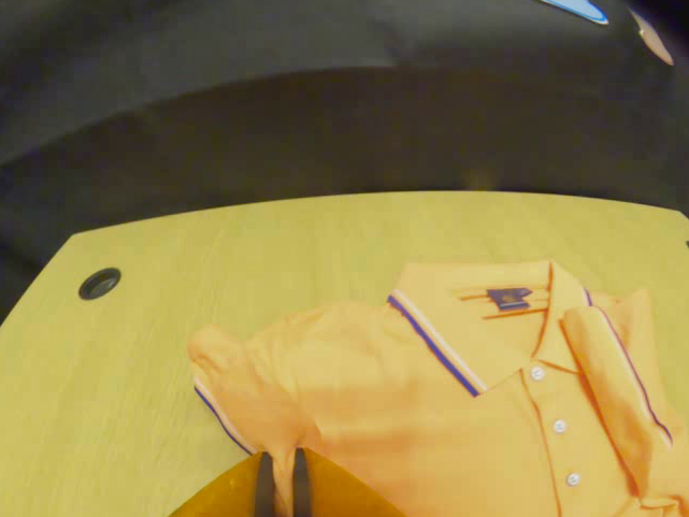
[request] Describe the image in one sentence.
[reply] A gripper is holding part of an orange polo shirt that lies on a light wooden table.
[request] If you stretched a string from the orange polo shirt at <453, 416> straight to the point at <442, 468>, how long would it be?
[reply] 4.1 cm.
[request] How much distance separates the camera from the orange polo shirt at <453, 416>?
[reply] 19.5 cm.
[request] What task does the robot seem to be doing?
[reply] It looks like it's folding or arranging a shirt.
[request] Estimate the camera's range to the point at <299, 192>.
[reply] 48.0 cm.
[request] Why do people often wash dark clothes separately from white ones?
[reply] Dye from the dark clothes can bleed and stain the white ones.
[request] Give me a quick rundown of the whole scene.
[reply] An orange polo with white buttons and striped trim is spread on a light wood tabletop, with one sleeve folded over the front. Gripper fingers at the bottom edge are at the other sleeve. Behind the table is a dark backdrop, and there's a round black fitting in the tabletop on the left.
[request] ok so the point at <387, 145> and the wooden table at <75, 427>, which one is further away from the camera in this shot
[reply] The point at <387, 145>.
